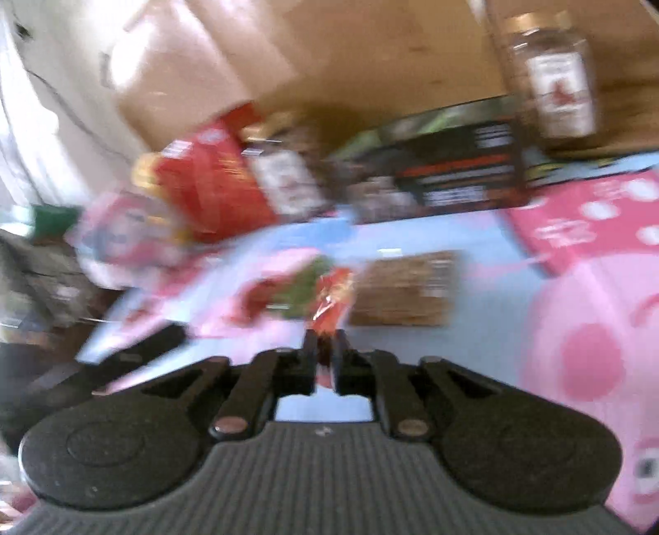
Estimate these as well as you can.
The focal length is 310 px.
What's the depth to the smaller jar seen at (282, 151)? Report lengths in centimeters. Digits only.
38.0

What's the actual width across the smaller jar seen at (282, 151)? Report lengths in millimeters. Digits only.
100

